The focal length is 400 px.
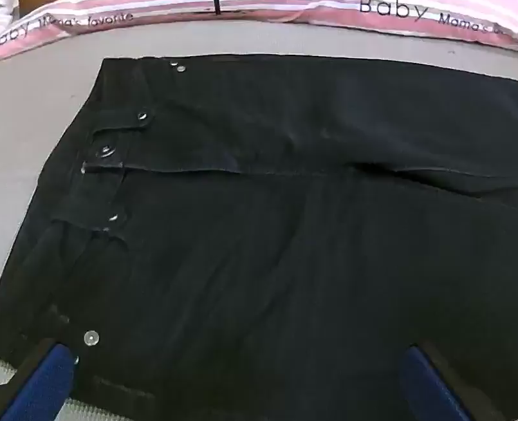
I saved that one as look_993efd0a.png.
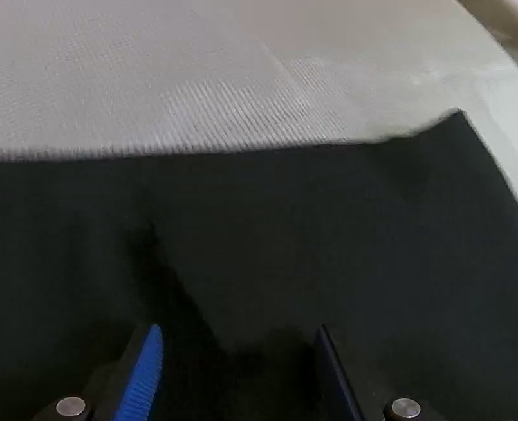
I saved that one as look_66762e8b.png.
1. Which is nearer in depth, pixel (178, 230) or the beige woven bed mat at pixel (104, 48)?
Pixel (178, 230), it seems.
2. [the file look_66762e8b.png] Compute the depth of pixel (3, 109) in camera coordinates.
Depth: 0.153 m.
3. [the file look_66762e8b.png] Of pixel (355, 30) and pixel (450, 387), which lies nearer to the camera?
That's pixel (450, 387).
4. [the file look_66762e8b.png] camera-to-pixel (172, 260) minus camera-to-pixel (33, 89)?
Something like -0.025 m.
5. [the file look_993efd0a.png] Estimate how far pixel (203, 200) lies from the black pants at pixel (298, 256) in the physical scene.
0.085 m or so.
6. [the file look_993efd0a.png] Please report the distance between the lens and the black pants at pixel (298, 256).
The black pants at pixel (298, 256) sit about 0.270 m away.
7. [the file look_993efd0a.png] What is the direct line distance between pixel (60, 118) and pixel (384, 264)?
roughly 0.366 m
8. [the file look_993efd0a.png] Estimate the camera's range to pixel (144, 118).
About 0.360 m.
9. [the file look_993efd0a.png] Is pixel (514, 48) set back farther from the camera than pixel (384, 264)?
yes
